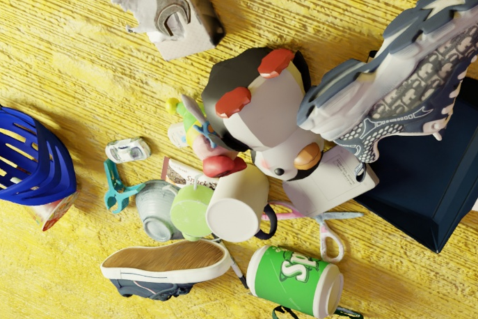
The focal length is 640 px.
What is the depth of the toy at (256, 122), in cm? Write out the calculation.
Edge pixels: (281, 48), (282, 180)
True size across the view: about 17.6 cm
Apparent size = sqrt((282 - 281)^2 + (180 - 48)^2) = 132 px
Distance from the camera = focal length * true size / apparent size = 640 * 17.6 / 132 = 85.3 cm
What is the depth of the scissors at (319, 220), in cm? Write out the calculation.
Edge pixels: (269, 202), (362, 216)
True size across the view: about 14.8 cm
Apparent size = sqrt((362 - 269)^2 + (216 - 202)^2) = 94 px
Distance from the camera = focal length * true size / apparent size = 640 * 14.8 / 94 = 100.8 cm
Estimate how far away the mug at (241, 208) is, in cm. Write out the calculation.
Edge pixels: (247, 164), (247, 240)
True size across the view: about 11.4 cm
Apparent size = 240 - 164 = 76 px
Distance from the camera = focal length * true size / apparent size = 640 * 11.4 / 76 = 96.0 cm
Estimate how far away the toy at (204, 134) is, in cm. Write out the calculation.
Edge pixels: (166, 100), (227, 175)
True size across the view: about 13.5 cm
Apparent size = sqrt((227 - 166)^2 + (175 - 100)^2) = 97 px
Distance from the camera = focal length * true size / apparent size = 640 * 13.5 / 97 = 89.1 cm
